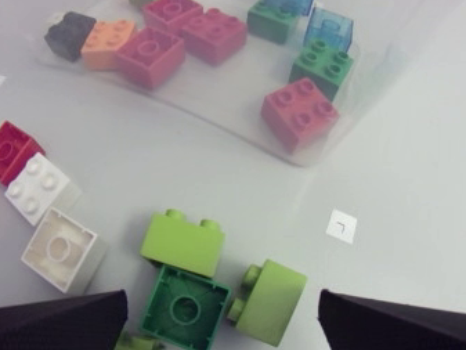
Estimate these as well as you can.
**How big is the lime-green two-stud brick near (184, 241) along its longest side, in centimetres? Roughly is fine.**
3

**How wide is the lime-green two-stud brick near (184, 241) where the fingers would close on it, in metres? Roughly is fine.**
0.02

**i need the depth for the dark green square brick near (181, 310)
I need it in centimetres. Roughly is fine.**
13

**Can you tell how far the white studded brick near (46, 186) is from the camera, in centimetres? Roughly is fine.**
14

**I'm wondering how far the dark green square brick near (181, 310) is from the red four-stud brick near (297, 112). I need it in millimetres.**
99

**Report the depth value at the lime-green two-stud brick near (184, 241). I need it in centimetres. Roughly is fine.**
13

